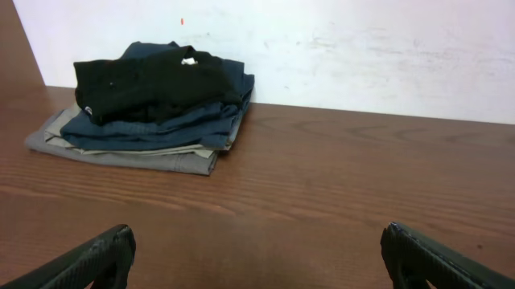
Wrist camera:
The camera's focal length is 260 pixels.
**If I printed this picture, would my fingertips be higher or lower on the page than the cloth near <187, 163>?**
lower

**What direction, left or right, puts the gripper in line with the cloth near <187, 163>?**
left

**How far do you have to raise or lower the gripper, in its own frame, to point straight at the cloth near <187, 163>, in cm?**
down 11.2 centimeters

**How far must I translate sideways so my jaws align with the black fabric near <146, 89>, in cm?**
left 16.4 centimeters

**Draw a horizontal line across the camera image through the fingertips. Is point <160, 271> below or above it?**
below

